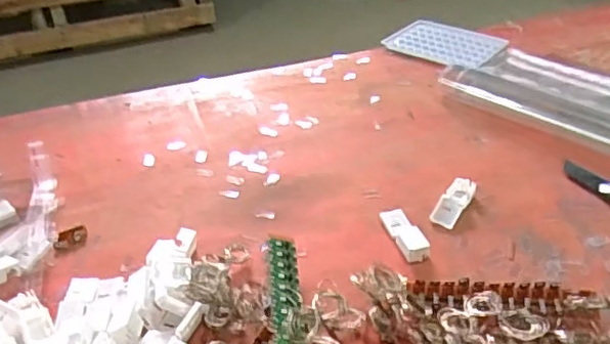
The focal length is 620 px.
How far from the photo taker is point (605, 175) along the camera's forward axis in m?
0.535

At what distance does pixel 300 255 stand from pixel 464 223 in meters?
0.135

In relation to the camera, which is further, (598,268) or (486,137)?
(486,137)

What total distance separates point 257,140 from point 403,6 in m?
1.931

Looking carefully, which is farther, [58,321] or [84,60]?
[84,60]

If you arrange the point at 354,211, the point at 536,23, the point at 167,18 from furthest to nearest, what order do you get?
the point at 167,18
the point at 536,23
the point at 354,211

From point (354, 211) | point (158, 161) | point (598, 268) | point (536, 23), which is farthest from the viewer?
point (536, 23)

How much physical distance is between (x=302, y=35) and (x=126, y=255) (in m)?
1.835

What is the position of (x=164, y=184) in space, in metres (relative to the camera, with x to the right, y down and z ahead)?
(-0.125, 0.011, 0.552)

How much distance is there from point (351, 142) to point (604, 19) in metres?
0.448

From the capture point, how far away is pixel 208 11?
6.833 ft

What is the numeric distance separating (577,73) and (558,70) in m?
0.020

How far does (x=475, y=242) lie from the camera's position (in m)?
0.479

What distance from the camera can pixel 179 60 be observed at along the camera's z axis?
214.4 centimetres

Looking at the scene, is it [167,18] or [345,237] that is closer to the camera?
[345,237]

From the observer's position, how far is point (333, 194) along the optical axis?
532mm

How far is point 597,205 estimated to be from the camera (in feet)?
1.653

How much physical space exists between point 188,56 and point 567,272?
6.117 feet

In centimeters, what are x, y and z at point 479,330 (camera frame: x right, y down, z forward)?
(11.0, 10.0, 39.2)

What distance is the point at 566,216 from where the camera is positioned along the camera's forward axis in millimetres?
497

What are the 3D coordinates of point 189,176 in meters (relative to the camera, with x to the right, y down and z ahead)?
(-0.104, 0.004, 0.560)

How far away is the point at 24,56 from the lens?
2015 mm

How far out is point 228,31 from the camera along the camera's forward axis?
2164 millimetres
